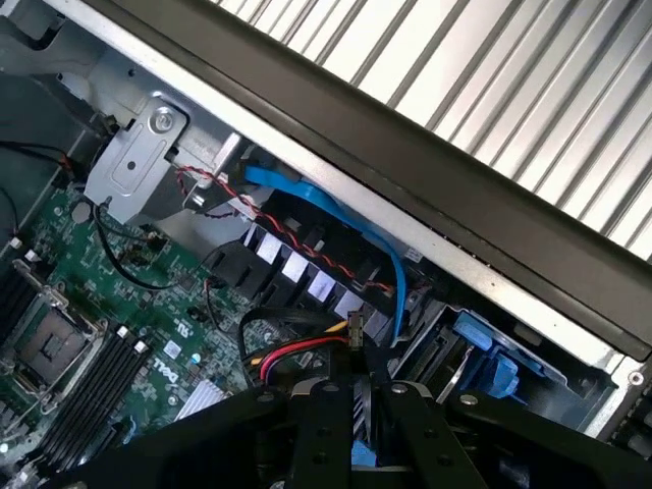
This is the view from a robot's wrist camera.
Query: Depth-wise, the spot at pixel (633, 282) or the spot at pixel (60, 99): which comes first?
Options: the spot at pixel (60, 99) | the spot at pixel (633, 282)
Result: the spot at pixel (633, 282)
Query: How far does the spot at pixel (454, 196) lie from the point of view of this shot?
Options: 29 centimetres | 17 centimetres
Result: 17 centimetres
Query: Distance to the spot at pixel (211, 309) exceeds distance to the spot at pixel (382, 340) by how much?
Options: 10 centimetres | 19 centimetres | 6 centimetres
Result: 10 centimetres
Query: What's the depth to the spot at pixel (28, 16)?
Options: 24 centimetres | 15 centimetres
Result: 24 centimetres
